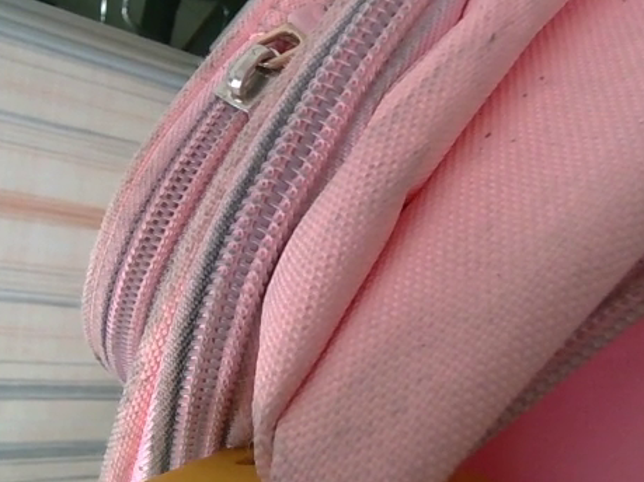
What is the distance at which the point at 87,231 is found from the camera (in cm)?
73.2

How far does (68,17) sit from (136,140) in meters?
0.185

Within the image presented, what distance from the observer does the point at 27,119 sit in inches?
28.19

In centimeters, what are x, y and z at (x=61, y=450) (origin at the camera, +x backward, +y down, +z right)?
(-66.5, 25.9, -32.3)

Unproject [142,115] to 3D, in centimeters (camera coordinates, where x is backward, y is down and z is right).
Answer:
(-80.4, -18.3, -26.3)

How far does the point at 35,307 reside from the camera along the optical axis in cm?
68.0

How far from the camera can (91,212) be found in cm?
73.9

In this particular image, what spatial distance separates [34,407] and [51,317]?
110mm

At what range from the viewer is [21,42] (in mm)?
729

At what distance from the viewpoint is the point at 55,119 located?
0.735 metres

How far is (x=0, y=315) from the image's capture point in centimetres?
65.8

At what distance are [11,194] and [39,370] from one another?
22.5cm

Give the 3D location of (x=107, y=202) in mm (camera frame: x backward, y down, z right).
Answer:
(-753, -53, -295)

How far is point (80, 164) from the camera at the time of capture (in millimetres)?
743

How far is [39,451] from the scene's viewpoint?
25.71 inches
